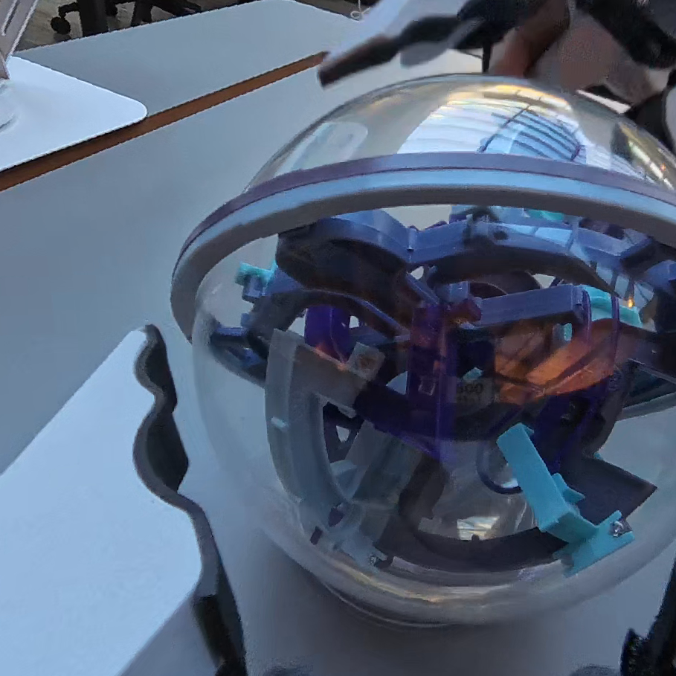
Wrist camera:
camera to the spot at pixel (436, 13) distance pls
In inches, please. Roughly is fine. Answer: 8 inches.
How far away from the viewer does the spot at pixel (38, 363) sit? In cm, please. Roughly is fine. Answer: 30 centimetres.
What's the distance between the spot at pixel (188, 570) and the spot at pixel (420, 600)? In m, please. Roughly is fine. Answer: 0.09 metres.
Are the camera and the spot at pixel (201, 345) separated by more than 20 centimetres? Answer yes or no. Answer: No.
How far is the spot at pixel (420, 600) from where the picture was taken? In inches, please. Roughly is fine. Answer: 6 inches.
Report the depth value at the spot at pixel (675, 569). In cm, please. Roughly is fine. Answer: 6 centimetres.
